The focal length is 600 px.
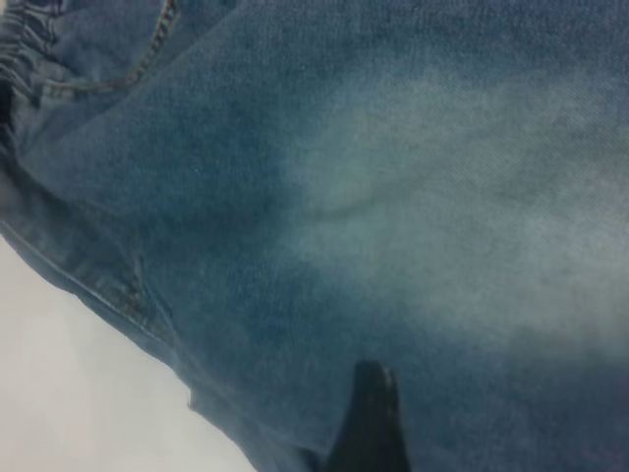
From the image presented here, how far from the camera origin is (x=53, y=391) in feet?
1.237

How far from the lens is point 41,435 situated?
1.247ft

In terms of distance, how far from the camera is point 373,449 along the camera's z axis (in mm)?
90

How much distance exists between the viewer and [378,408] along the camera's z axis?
0.338ft

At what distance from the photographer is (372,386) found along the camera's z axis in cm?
11.1

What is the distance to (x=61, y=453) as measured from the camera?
0.373 m
